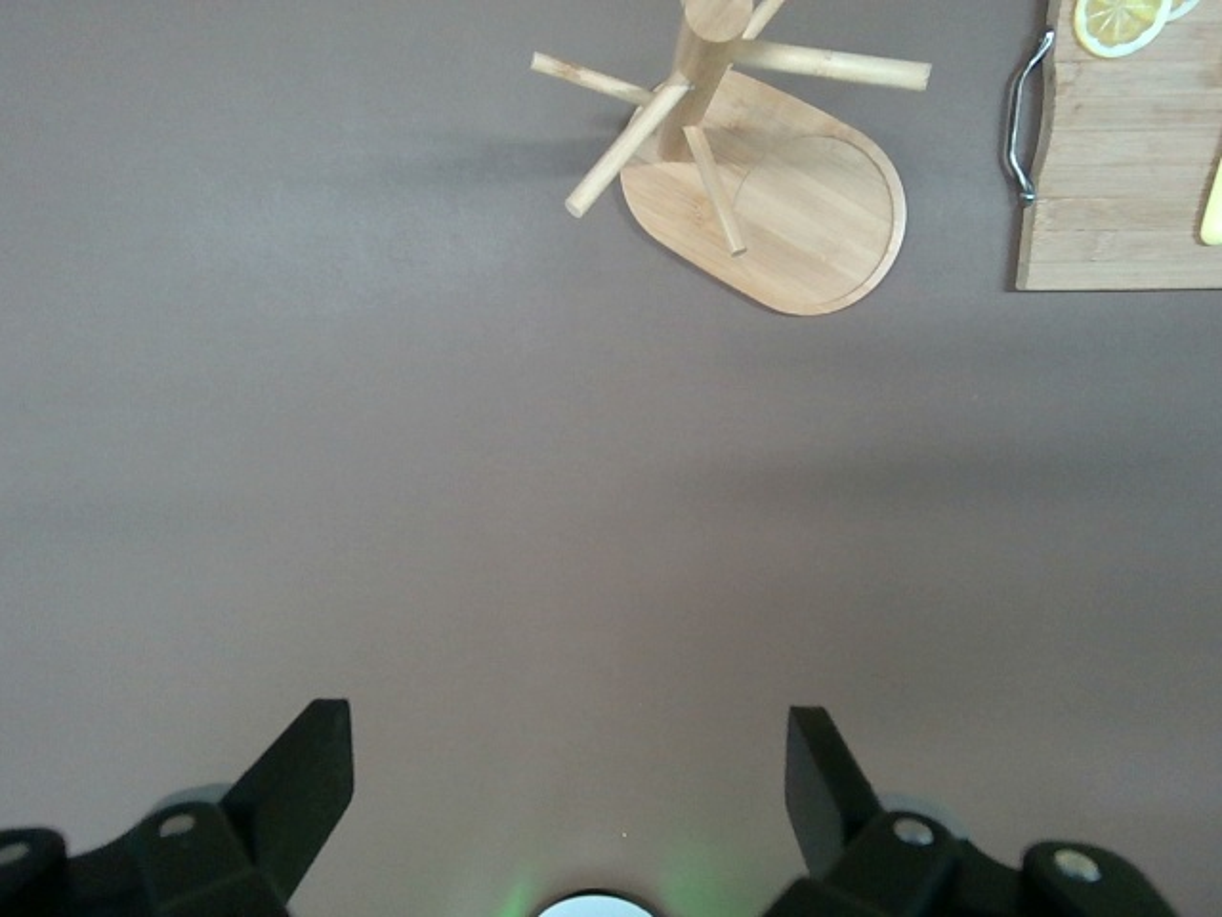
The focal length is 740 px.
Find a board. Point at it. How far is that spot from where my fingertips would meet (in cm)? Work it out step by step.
Where the fingertips would meet: at (570, 746), depth ≈ 16.4 cm
Board: at (1131, 132), depth ≈ 52.2 cm
Forward = object depth − fingertip depth = 52.2 − 16.4 = 35.8 cm
Right of the fingertips ≈ 37.6 cm
Down from the fingertips ≈ -30.0 cm
Distance = √(forward² + right² + down²) = √(35.8² + 37.6² + (-30.0)²) = 60.0 cm
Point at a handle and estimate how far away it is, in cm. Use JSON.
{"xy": [1051, 37], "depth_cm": 51.2}
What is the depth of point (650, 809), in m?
0.680
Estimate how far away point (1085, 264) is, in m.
0.546
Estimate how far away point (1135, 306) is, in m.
0.566
